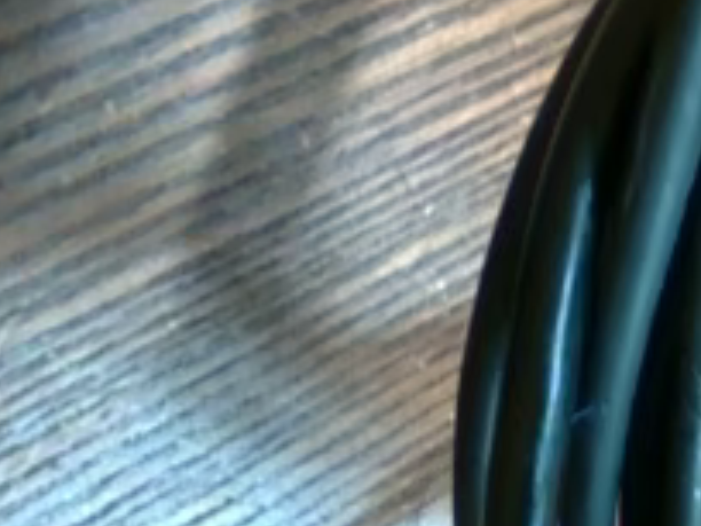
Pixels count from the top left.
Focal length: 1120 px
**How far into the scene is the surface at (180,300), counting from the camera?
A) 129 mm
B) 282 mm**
A

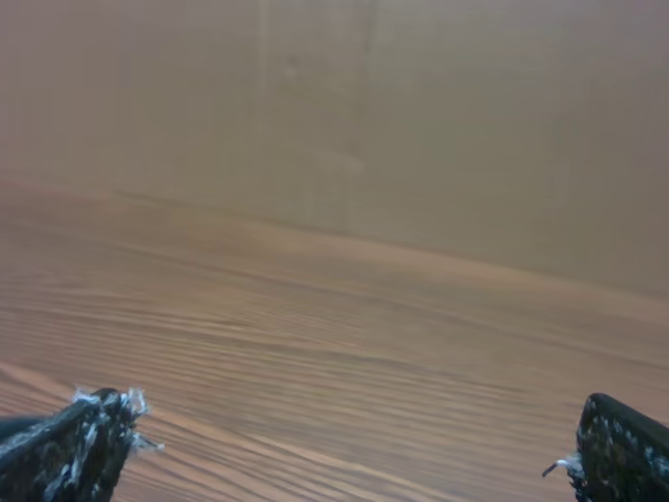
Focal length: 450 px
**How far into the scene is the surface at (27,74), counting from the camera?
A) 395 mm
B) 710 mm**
B

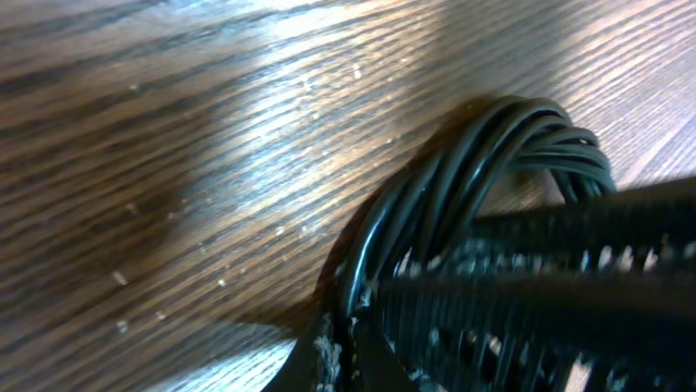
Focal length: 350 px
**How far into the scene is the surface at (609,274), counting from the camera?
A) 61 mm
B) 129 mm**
A

